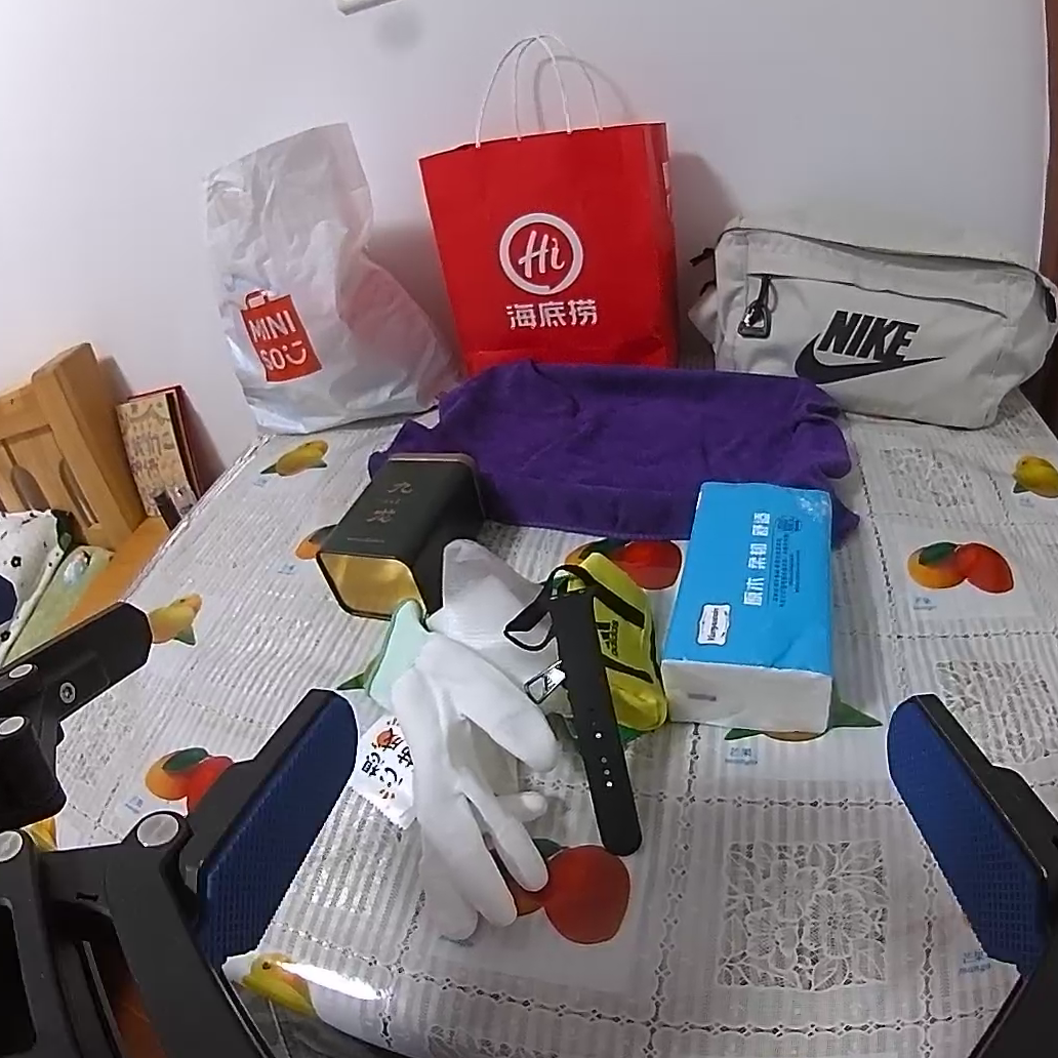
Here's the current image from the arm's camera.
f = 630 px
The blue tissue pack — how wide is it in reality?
3.4 in
